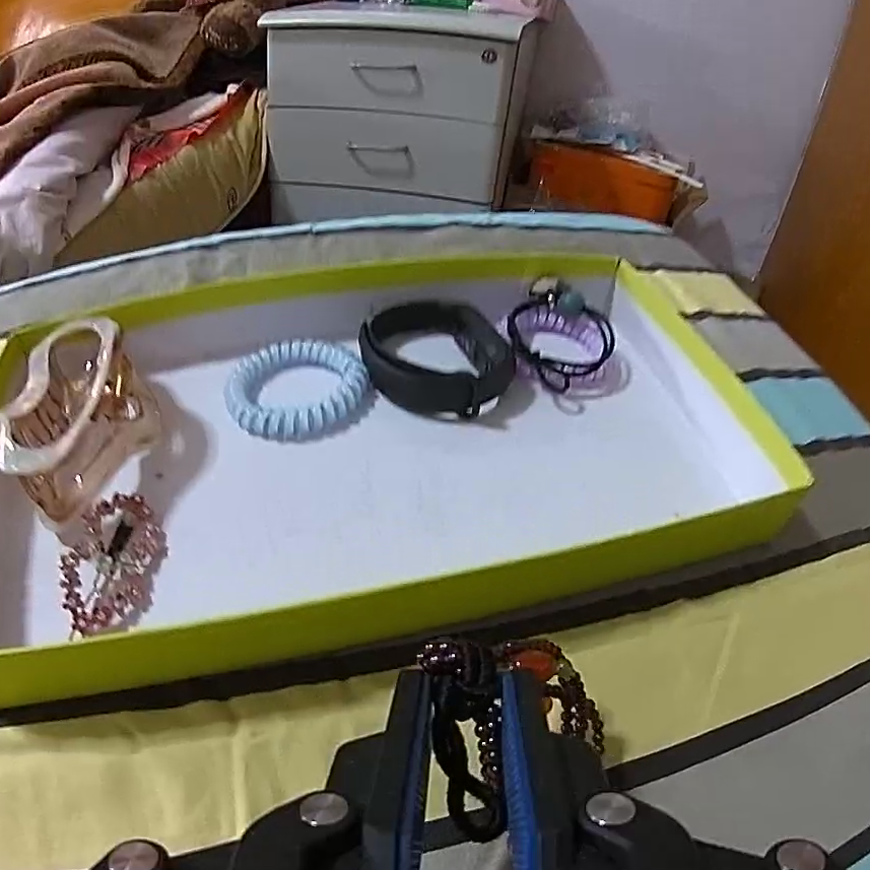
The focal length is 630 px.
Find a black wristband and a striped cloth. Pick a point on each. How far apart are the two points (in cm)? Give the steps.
Black wristband: pixel (423, 389), depth ≈ 22.2 cm
Striped cloth: pixel (790, 673), depth ≈ 18.2 cm
Offset in the image plane ≈ 15.6 cm
Depth offset = 22.2 - 18.2 = 4.0 cm
Total distance = √(offset in the image plane² + depth offset²) = √(15.6² + 4.0²) = 16.1 cm
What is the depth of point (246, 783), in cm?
14.3
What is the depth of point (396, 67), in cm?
73.9
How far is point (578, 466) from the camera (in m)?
0.226
